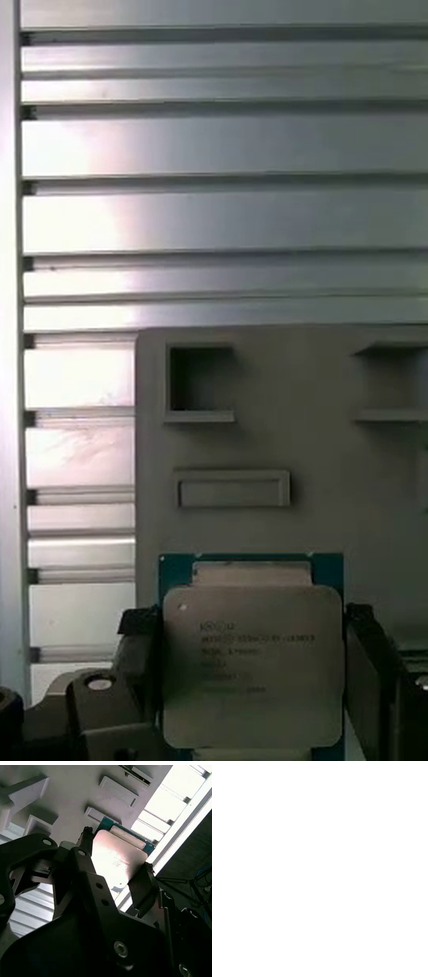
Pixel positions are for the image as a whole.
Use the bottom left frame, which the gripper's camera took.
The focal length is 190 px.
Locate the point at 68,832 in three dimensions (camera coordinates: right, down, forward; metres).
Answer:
(-0.062, -0.063, 0.312)

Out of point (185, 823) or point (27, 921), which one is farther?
point (27, 921)

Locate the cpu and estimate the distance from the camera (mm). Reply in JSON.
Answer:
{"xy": [117, 855], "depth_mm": 142}

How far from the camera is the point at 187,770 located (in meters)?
0.27

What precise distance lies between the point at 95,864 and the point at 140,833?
193mm

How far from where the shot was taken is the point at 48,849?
10.1 centimetres

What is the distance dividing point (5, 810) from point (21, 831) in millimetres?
174

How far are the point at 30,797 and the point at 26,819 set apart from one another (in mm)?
79

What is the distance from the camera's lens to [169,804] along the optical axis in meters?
0.29

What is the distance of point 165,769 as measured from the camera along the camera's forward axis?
0.848ft

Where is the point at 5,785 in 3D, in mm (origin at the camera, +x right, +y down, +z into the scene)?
(-148, -126, 272)

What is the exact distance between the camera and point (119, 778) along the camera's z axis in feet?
0.87

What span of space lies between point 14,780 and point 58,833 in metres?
0.10

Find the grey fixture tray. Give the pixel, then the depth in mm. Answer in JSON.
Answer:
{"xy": [69, 782], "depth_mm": 270}

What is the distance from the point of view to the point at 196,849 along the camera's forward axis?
49.52 inches

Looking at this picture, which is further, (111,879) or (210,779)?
(210,779)

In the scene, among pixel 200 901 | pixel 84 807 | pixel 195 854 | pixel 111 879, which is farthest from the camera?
pixel 195 854

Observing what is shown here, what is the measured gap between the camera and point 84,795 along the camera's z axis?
279 mm

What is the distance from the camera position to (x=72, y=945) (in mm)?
65
